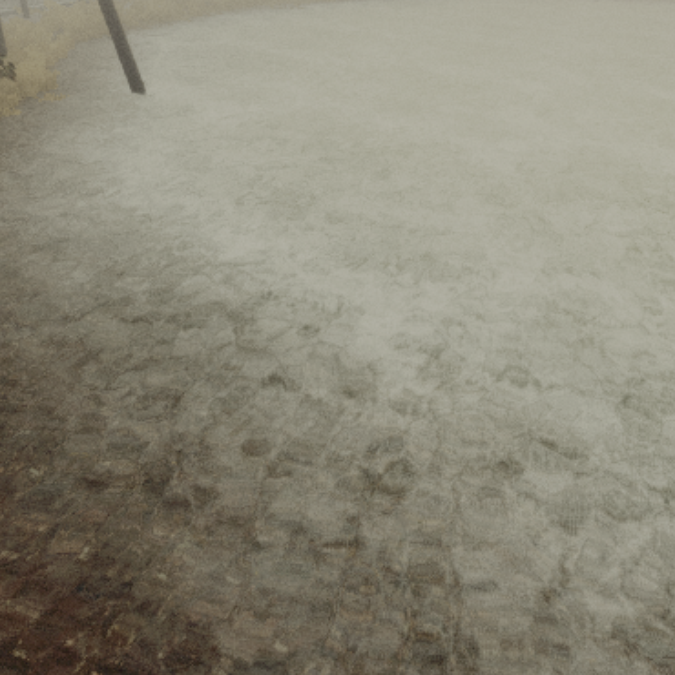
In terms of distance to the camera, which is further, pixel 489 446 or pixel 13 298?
pixel 13 298

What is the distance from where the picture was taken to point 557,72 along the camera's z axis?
49.5 feet

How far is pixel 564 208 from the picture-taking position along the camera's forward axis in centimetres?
794

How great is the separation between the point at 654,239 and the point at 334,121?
6221 millimetres

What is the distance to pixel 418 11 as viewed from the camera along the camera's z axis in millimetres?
23920

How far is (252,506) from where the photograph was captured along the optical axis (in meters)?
3.95

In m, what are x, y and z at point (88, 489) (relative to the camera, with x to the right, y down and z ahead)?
(-1.59, 0.95, 4.02)

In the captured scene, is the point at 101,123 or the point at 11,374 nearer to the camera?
the point at 11,374

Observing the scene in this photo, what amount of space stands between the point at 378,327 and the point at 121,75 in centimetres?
1089

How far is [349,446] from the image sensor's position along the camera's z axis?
172 inches

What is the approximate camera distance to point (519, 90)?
43.8 feet

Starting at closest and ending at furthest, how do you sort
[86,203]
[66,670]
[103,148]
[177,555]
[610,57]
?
[66,670] → [177,555] → [86,203] → [103,148] → [610,57]

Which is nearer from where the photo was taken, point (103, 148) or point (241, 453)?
point (241, 453)

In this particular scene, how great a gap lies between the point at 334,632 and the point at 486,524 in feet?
3.79

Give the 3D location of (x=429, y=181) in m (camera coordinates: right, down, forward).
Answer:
(1.41, -2.40, 8.58)

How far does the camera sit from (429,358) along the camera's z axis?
205 inches

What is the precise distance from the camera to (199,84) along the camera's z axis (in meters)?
12.6

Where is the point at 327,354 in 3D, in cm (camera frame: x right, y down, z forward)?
(-8, 12, 520)

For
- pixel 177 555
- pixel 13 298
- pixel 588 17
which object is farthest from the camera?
pixel 588 17

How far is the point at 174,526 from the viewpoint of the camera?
150 inches

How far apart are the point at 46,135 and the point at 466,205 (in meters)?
6.95

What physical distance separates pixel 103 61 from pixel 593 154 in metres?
11.8

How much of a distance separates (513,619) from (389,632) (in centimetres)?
69
